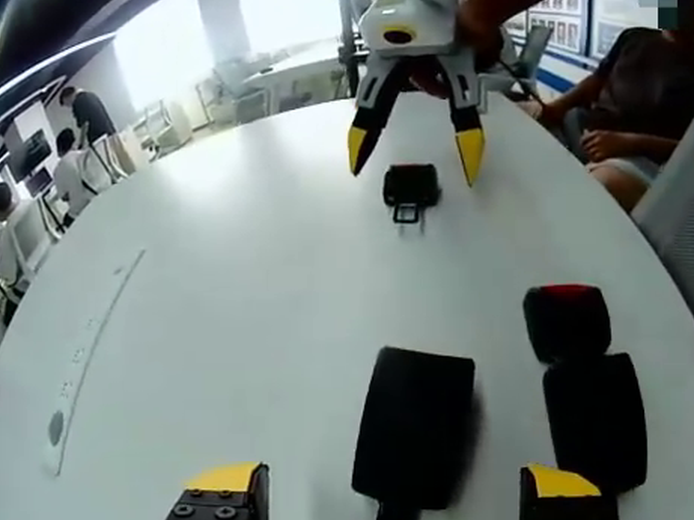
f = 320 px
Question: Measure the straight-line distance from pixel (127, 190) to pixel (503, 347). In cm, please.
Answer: 80

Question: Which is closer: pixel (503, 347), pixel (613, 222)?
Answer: pixel (503, 347)

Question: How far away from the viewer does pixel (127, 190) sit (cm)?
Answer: 61

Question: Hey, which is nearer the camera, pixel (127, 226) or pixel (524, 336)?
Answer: pixel (524, 336)

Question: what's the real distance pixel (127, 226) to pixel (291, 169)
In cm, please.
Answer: 30

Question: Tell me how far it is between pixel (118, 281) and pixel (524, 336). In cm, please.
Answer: 43

